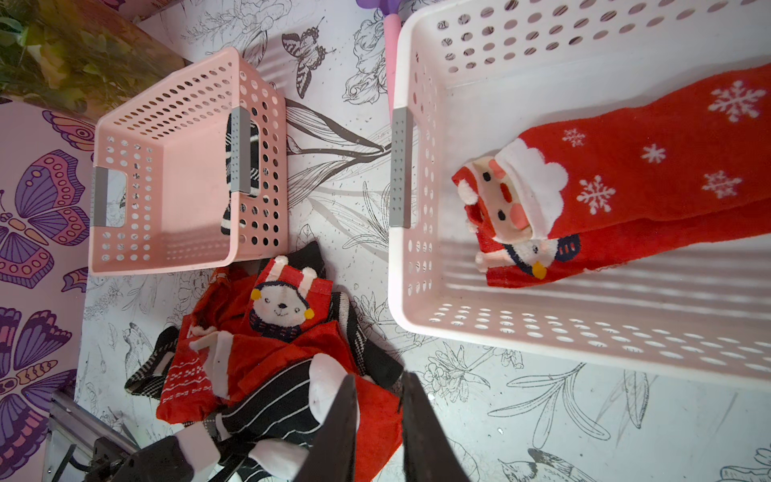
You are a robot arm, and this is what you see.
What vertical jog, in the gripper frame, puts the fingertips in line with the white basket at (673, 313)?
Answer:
down by 3.9 cm
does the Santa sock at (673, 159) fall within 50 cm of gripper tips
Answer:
yes
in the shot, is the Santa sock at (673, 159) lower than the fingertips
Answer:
no
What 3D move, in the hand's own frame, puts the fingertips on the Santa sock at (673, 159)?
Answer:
right by 18.4 cm, up by 5.2 cm, forward by 11.1 cm
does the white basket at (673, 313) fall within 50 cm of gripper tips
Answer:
yes
